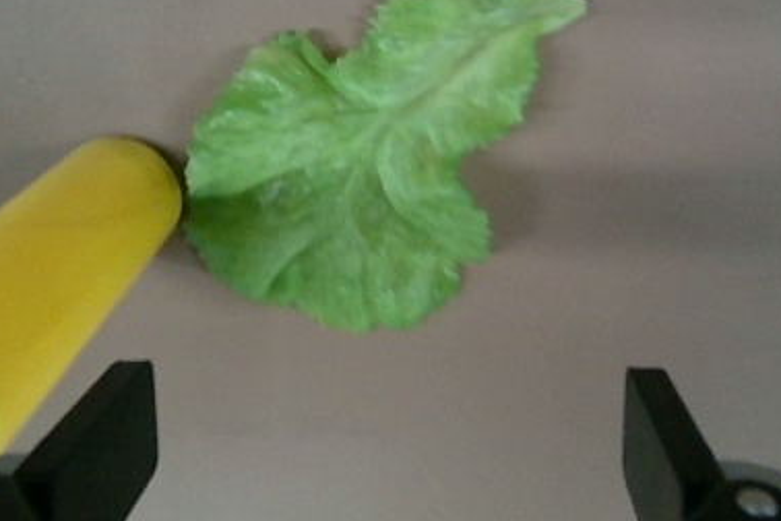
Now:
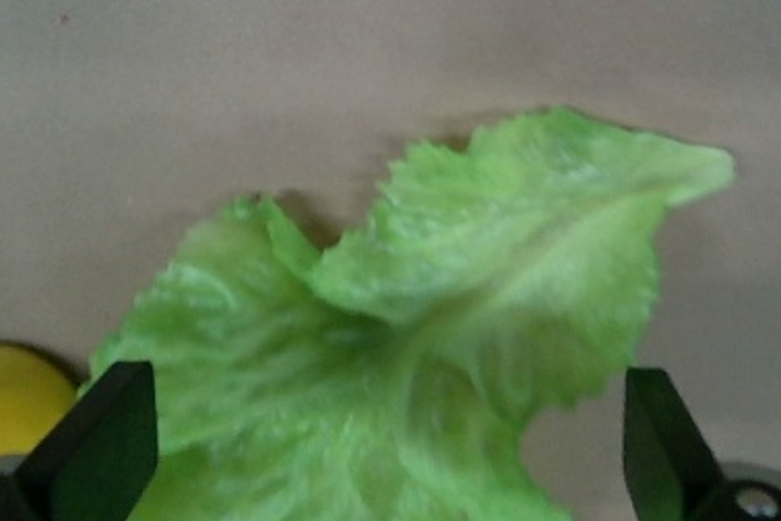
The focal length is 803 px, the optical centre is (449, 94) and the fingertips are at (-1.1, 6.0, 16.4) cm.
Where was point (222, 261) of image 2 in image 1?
[274, 67]
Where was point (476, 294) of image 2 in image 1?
[431, 90]
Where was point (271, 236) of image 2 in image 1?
[303, 53]
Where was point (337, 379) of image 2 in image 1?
[344, 145]
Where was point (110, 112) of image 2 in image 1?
out of view
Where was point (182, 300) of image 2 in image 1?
[251, 89]
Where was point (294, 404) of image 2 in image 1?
[317, 163]
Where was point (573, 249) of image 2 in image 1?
[489, 58]
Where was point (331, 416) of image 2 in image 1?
[340, 174]
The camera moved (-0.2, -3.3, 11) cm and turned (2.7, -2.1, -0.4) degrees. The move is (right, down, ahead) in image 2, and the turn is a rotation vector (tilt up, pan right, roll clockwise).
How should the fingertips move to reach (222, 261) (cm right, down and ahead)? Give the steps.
In image 1: (274, 67)
Lens distortion: small
With the camera's turn undone = (274, 67) rotated by (-2.7, 2.1, 0.4) degrees = (305, 104)
Disparity in y = 104 − 261 = -157 px
Pixels from centre = 104 − 94 = 10 px
Depth = (focal length × move down − pixels from centre × move ahead) / disparity = (803 × (-3.3) − 10 × 11) / (-157) = (-2649.9 − 110) / (-157) = -2759.9 / (-157) = 17.6 cm
Right of the camera = (x − centre x) × depth / focal length = (222 − 449) × 17.6 / 803 = -5.0 cm
Down from the camera = (y − centre y) × depth / focal length = (261 − 94) × 17.6 / 803 = 3.7 cm
From the fingertips = (right, down, depth) − fingertips = (-5.0, 3.7, 17.6) − (-1.1, 6.0, 16.4) = (-3.9, -2.3, 1.2) cm
Between the fingers? no
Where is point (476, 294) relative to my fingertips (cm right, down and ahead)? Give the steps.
In image 1: (431, 90)
Lens distortion: small
With the camera's turn undone = (431, 90) rotated by (-2.7, 2.1, 0.4) degrees = (460, 128)
Disparity in y = 128 − 294 = -166 px
Pixels from centre = 128 − 94 = 34 px
Depth = (focal length × move down − pixels from centre × move ahead) / disparity = (803 × (-3.3) − 34 × 11) / (-166) = (-2649.9 − 374) / (-166) = -3023.9 / (-166) = 18.2 cm
Right of the camera = (x − centre x) × depth / focal length = (476 − 449) × 18.2 / 803 = 0.6 cm
Down from the camera = (y − centre y) × depth / focal length = (294 − 94) × 18.2 / 803 = 4.5 cm
From the fingertips = (right, down, depth) − fingertips = (0.6, 4.5, 18.2) − (-1.1, 6.0, 16.4) = (1.7, -1.5, 1.8) cm
Between the fingers? no
